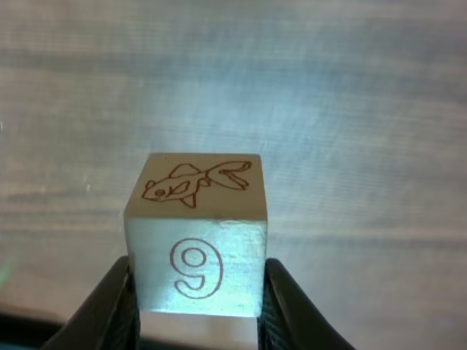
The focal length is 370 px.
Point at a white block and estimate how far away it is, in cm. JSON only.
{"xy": [195, 213], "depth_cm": 7.9}
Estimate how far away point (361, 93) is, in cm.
15.2
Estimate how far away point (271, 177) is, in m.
0.190
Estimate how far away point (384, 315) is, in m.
0.254
